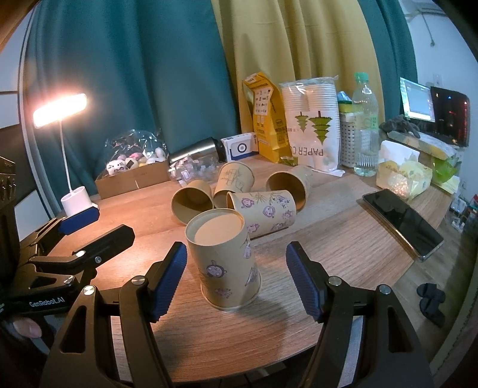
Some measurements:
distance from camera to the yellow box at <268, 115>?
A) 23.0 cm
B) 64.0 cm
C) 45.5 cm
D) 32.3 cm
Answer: C
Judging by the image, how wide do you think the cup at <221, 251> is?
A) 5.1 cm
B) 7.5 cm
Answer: A
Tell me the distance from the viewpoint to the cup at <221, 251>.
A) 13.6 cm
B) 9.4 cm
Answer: A
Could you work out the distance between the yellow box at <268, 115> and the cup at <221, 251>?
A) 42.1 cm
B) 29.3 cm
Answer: A
